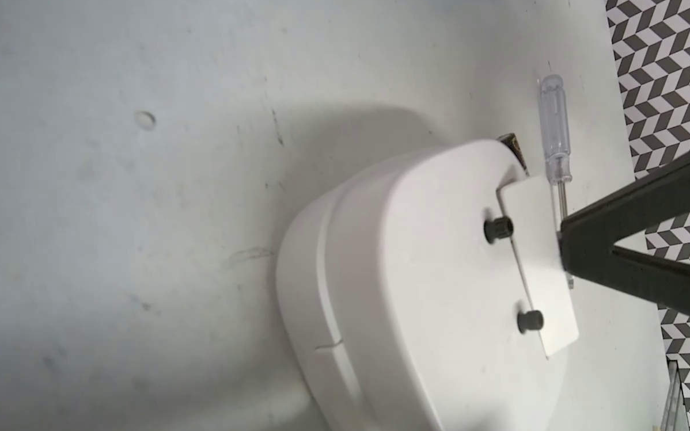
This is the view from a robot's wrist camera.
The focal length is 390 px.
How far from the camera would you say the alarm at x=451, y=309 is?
Close to 9.3 cm.
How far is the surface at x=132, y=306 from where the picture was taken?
The depth is 8.1 cm.
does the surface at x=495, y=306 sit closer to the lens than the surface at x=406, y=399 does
No
